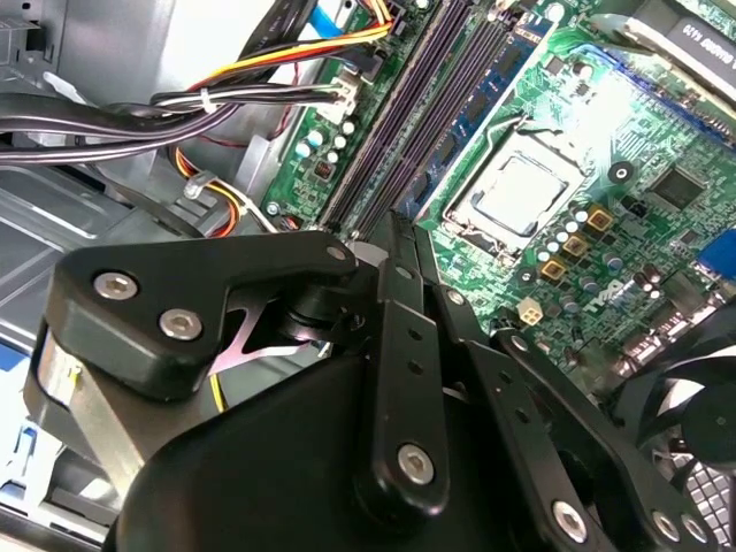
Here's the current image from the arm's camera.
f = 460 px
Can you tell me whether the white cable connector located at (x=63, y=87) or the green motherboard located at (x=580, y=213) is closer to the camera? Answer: Between the white cable connector located at (x=63, y=87) and the green motherboard located at (x=580, y=213), the one more in the foreground is the white cable connector.
